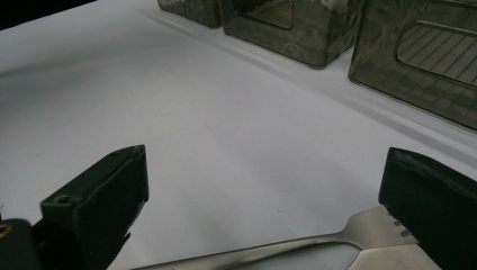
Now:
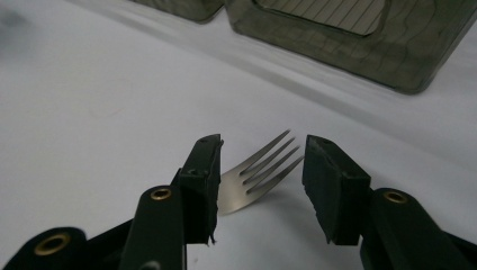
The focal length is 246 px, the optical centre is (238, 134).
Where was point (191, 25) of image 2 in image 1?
[305, 68]
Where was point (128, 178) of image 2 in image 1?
[254, 195]
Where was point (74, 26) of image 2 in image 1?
[184, 50]
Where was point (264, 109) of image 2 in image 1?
hidden
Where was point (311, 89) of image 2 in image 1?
[444, 144]
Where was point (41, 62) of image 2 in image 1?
[150, 73]
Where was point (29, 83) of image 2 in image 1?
[139, 89]
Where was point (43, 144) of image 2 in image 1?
[154, 146]
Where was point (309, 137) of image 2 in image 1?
on the gripper
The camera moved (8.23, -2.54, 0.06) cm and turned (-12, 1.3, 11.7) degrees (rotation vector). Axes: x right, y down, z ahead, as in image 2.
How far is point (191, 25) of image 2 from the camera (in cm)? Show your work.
Match in image 1: (305, 68)
Lens distortion: small
With the camera's turn undone = (305, 68) rotated by (12, -1.3, -11.7) degrees = (283, -4)
Shift in x = 283 - 191 = 92 px
Pixels from centre = 283 - 238 = 45 px
Depth = (focal length * move right - pixels from centre * move ahead) / shift = (246 * 8.23 - 45 * 0.06) / 92 = (2024.58 - 2.7) / 92 = 2021.88 / 92 = 22.0 cm
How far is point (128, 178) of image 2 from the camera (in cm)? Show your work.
Match in image 1: (254, 195)
Lens distortion: small
With the camera's turn undone = (254, 195) rotated by (12, -1.3, -11.7) degrees = (255, 139)
Shift in x = 255 - 128 = 127 px
Pixels from centre = 255 - 238 = 17 px
Depth = (focal length * move right - pixels from centre * move ahead) / shift = (246 * 8.23 - 17 * 0.06) / 127 = (2024.58 - 1.02) / 127 = 2023.56 / 127 = 15.9 cm
